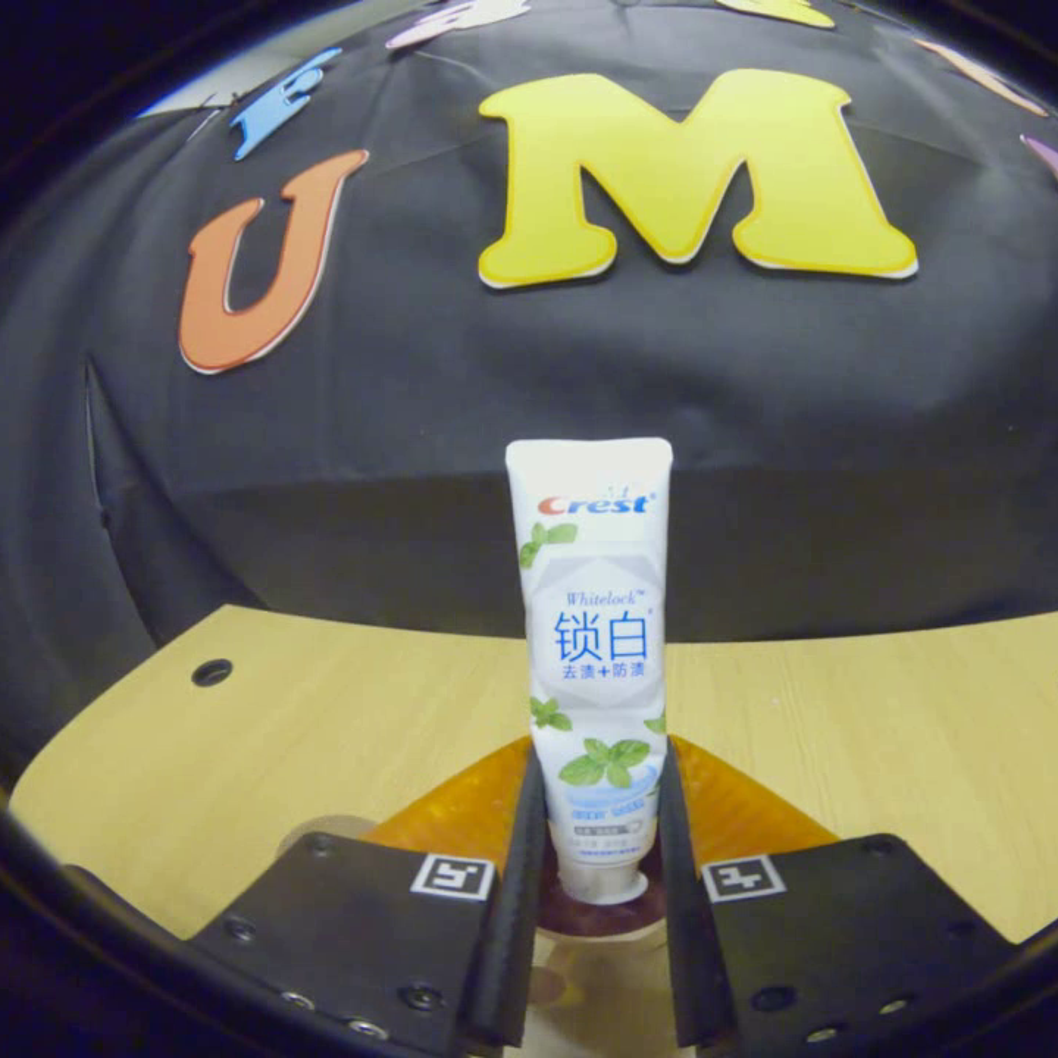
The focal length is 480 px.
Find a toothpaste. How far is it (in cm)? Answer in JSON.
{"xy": [597, 647], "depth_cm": 11.4}
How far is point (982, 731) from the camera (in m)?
0.26
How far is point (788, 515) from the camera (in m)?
0.39
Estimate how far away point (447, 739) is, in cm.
32.4
